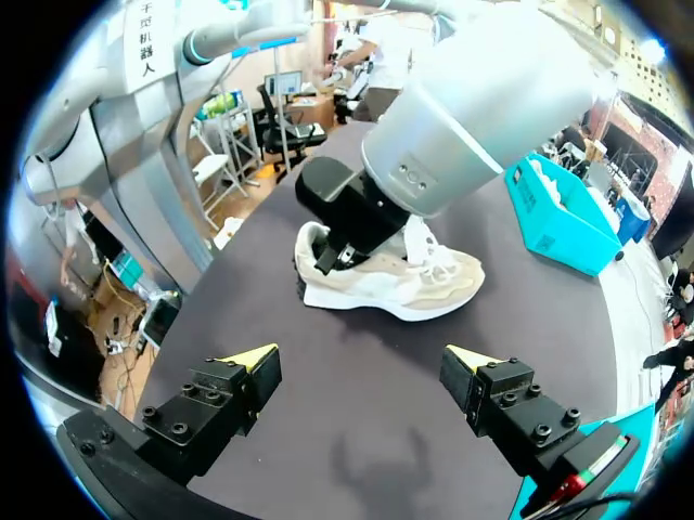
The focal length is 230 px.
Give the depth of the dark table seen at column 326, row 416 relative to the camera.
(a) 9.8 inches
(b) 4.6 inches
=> (a) 9.8 inches
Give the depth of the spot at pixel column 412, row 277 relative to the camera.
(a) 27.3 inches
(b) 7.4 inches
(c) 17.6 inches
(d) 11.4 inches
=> (d) 11.4 inches
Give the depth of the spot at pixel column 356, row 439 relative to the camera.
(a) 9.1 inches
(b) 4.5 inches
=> (a) 9.1 inches
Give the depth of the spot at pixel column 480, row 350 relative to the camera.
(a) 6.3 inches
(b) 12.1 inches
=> (b) 12.1 inches
